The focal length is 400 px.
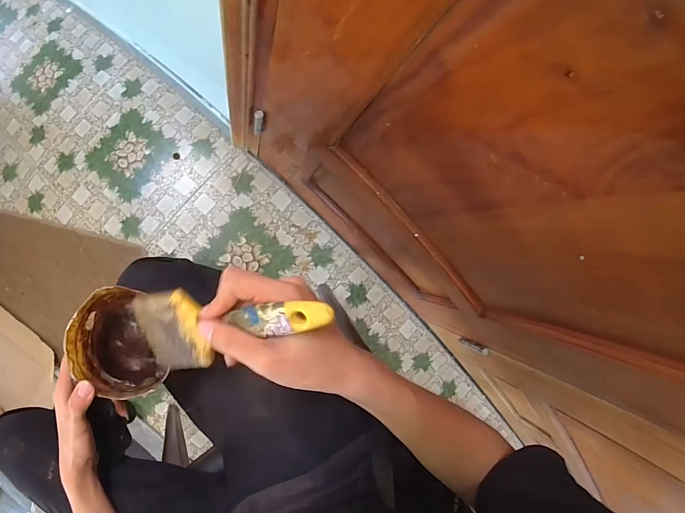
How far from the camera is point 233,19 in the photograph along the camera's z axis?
37.6 cm

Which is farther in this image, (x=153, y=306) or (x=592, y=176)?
(x=153, y=306)

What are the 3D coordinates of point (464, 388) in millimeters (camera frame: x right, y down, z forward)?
(383, 385, 1123)

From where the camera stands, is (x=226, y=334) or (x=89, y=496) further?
(x=89, y=496)

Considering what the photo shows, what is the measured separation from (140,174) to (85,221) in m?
0.19

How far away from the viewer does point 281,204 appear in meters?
0.98

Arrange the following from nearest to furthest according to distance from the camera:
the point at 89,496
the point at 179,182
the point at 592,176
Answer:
1. the point at 592,176
2. the point at 89,496
3. the point at 179,182

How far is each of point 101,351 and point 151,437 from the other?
626 millimetres

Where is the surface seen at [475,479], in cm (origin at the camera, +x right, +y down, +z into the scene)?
(15.4, 23.1, 36.3)

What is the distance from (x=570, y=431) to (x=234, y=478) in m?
0.66

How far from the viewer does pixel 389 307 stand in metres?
1.06

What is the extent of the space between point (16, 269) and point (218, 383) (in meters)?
0.81

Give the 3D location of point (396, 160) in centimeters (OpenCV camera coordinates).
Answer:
(6.9, -11.8, 47.6)

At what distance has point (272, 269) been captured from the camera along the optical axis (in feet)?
3.23

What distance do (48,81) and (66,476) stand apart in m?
1.05

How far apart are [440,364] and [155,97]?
1070 mm

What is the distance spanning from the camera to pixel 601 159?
21.7 centimetres

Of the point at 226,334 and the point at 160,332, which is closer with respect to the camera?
the point at 226,334

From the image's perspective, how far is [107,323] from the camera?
16.54 inches

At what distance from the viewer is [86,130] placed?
2.814ft

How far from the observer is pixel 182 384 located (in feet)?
1.55

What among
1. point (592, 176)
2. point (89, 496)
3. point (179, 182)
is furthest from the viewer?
point (179, 182)

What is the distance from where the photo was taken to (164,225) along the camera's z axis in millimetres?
914
